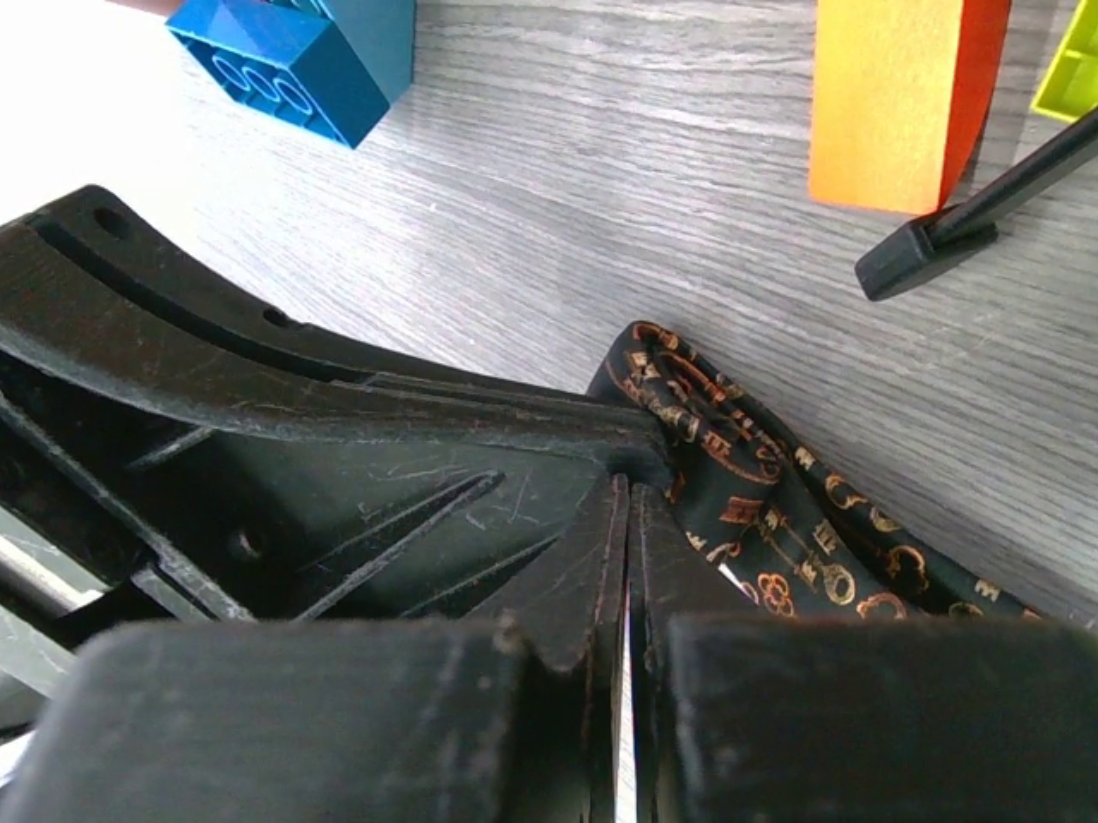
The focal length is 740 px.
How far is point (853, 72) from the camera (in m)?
0.116
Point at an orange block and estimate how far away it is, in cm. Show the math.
Location: (908, 52)
Endpoints: (814, 99), (987, 108)
Size in the image = sqrt((987 - 814)**2 + (108 - 99)**2) = 173 px
Actual size ~ 2.7 cm
Depth = focal length * actual size / size in the image = 740 * 2.7 / 173 = 11.5 cm
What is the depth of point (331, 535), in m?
0.138
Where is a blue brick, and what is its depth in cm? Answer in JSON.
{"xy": [277, 55], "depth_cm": 20.3}
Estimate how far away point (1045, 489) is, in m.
0.125
